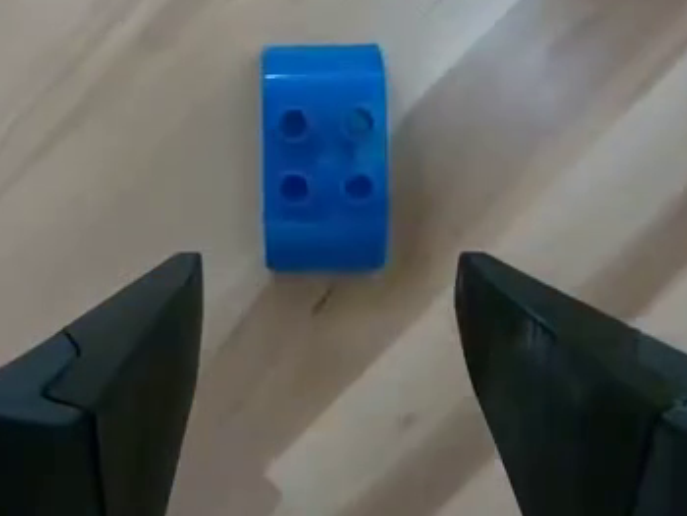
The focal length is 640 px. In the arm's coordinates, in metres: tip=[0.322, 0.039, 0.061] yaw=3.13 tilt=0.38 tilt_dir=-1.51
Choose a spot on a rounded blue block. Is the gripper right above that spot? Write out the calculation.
Rounded blue block: pixel (322, 159)
Spot straight below the gripper: (326, 254)
Offset right in the image ≈ 0.000 m
Offset up in the image ≈ 0.025 m
Image right, in the arm's axes = (cos(yaw), sin(yaw)) = (cos(3.13), sin(3.13)) = (-1.000, 0.012)
Image up, in the arm's axes = (-sin(yaw), cos(yaw)) = (-0.012, -1.000)
Move = offset right × image right + offset up × image up = 0.000 × (-1.000, 0.012) + 0.025 × (-0.012, -1.000) = (0.000, -0.025) m
New position = tip + move = (0.322, 0.039) + (0.000, -0.025) = (0.322, 0.014) m
Distance to move = √(0.000² + (-0.025)²) = 0.025 m
Lined up (within 0.02 m)? 0.025 ≥ 0.02, so no
